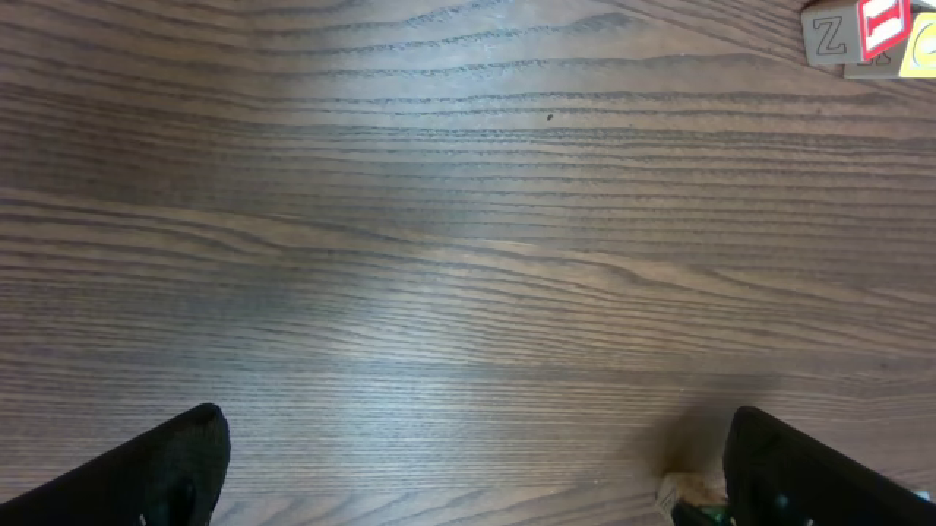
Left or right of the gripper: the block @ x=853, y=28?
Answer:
right
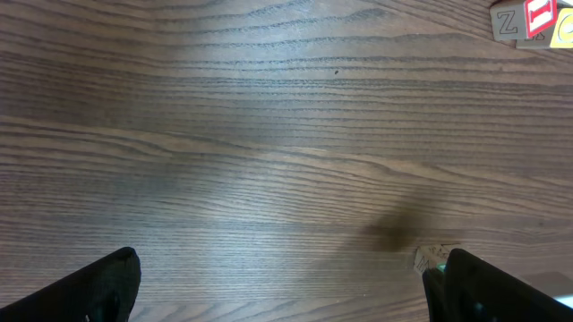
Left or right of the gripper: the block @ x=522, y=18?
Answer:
right
